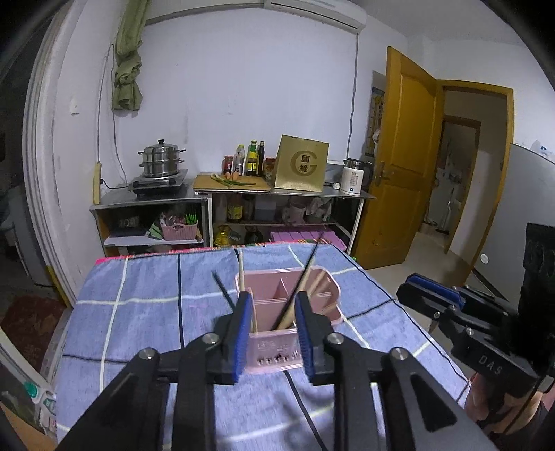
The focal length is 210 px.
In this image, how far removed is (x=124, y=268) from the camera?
46.3cm

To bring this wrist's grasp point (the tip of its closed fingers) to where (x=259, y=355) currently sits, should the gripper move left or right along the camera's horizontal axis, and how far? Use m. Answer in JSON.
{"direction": "left", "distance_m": 0.023}

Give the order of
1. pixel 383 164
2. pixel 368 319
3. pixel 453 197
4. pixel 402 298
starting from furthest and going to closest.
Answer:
pixel 453 197, pixel 383 164, pixel 368 319, pixel 402 298

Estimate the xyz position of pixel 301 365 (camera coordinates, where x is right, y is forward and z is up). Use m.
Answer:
(0.045, 0.318, -0.209)

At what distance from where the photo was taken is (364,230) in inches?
62.14

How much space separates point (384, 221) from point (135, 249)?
193.9 centimetres

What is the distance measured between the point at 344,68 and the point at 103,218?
210.1cm

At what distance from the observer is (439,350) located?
1.068 ft

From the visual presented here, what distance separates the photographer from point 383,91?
1.40m

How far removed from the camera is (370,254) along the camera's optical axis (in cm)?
173.8

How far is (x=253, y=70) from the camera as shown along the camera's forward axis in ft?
3.84

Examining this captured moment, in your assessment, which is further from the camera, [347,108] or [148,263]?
[347,108]

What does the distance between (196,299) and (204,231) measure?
32.58 inches

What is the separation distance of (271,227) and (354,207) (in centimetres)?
66.2

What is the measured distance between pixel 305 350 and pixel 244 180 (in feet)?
4.20

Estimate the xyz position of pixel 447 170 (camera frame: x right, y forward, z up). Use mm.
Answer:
(3047, 2682, 1276)

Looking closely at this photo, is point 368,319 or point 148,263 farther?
point 148,263

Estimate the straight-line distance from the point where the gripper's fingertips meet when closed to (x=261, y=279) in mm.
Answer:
199

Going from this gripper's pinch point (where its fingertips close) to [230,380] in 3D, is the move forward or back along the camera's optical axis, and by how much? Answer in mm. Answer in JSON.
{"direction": "back", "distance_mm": 64}

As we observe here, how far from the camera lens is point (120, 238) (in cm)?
110.0

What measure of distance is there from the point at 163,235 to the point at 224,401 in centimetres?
111.2

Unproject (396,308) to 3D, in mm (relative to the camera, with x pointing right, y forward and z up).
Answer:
(300, 447, -164)

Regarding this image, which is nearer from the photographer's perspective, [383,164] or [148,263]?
[148,263]

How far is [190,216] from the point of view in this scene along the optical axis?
1159mm

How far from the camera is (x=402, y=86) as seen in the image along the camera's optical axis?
1.05 m

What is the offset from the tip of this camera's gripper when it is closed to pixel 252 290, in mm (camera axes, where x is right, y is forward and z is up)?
(-35, 196, -41)

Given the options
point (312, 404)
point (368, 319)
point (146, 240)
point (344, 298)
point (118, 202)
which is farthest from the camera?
point (146, 240)
